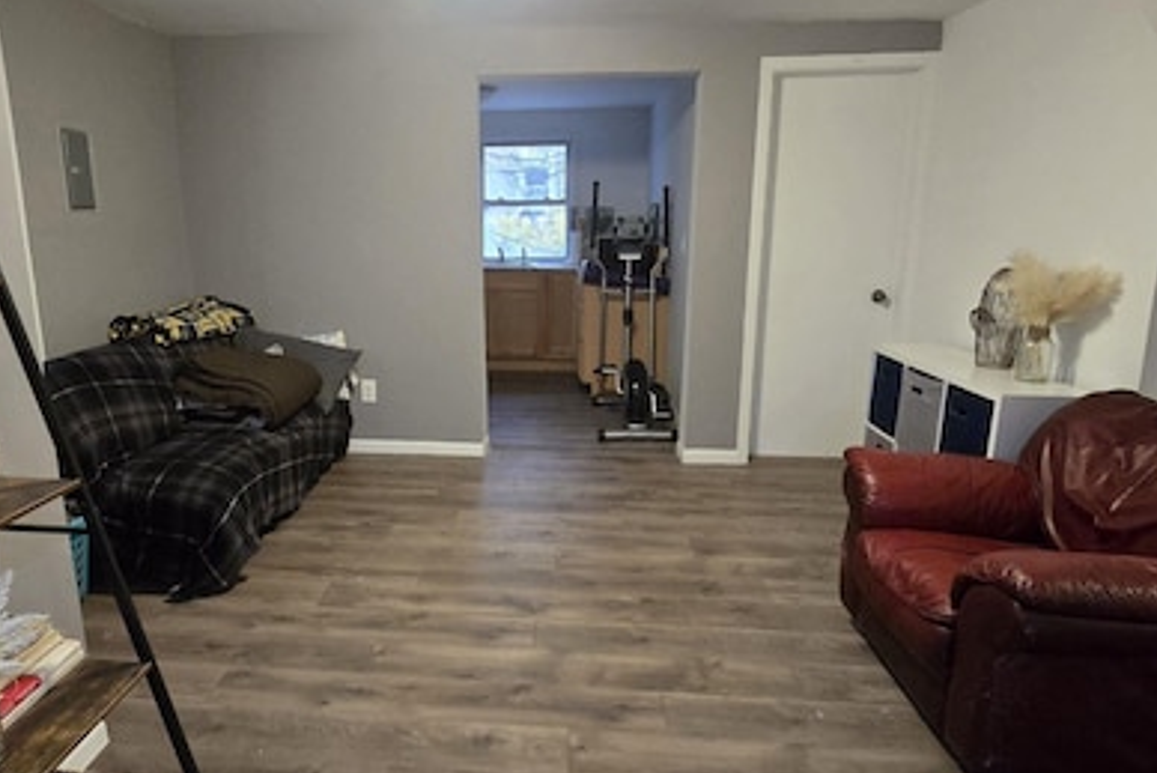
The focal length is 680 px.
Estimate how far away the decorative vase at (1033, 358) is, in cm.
250.6
